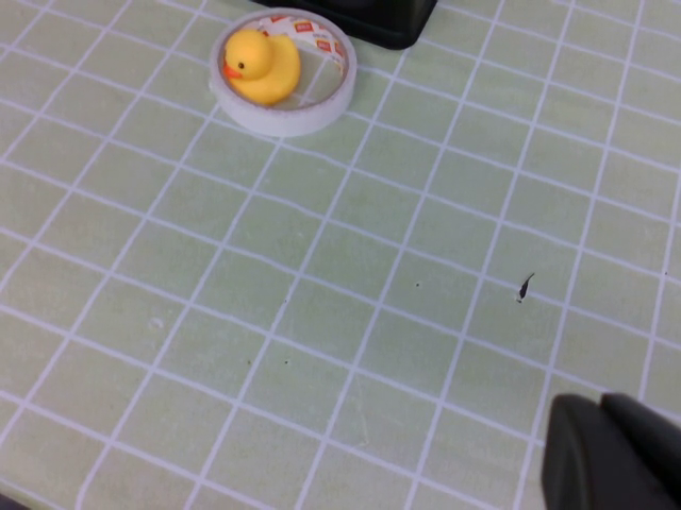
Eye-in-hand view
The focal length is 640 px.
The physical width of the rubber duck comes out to 0.050 m.
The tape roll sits 0.400 m from the camera.
